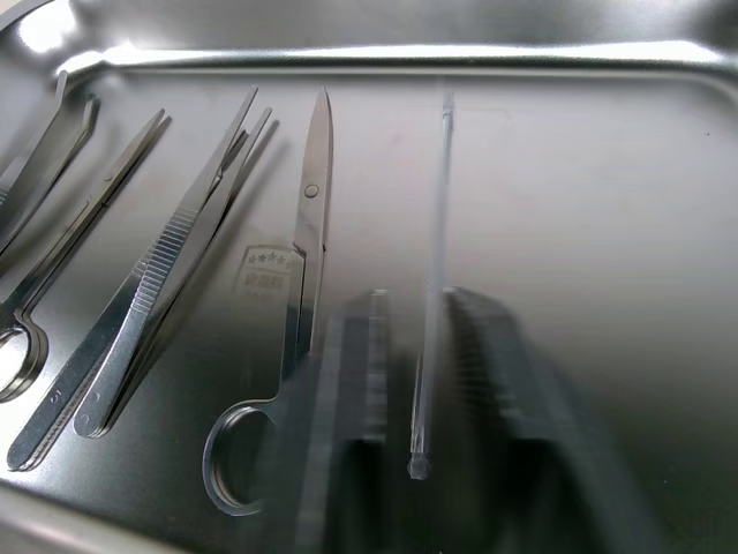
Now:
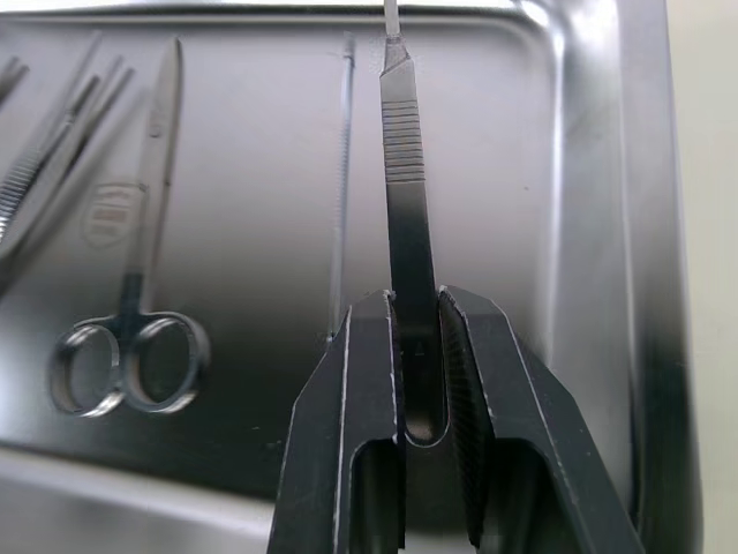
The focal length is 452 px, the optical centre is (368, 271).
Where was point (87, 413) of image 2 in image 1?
[248, 506]
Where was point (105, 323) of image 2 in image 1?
[264, 406]
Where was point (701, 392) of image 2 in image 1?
out of view
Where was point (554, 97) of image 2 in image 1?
out of view
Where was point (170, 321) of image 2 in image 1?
hidden
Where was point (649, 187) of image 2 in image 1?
out of view
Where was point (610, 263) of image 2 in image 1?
out of view
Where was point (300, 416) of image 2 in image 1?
on the gripper
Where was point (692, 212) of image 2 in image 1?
out of view
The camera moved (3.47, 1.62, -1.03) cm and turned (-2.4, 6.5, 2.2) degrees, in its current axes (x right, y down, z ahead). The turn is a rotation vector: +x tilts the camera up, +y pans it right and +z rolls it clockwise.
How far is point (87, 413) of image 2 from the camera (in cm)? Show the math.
Same point in image 1: (248, 506)
Lens distortion: small
With the camera's turn undone = (248, 506) rotated by (2.4, -6.5, -2.2) degrees = (203, 496)
Shift in x = 203 - 87 = 116 px
Pixels from centre = 203 - 368 = -165 px
Depth = (focal length * move right - pixels from centre * move ahead) / shift = (452 * 3.47 - (-165) * (-1.03)) / 116 = (1568.44 - 169.95) / 116 = 1398.49 / 116 = 12.1 cm
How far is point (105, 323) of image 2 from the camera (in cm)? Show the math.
Same point in image 1: (264, 406)
Lens distortion: small
With the camera's turn undone = (264, 406) rotated by (2.4, -6.5, -2.2) degrees = (215, 395)
Shift in x = 215 - 105 = 110 px
Pixels from centre = 215 - 368 = -153 px
Depth = (focal length * move right - pixels from centre * move ahead) / shift = (452 * 3.47 - (-153) * (-1.03)) / 110 = (1568.44 - 157.59) / 110 = 1410.85 / 110 = 12.8 cm
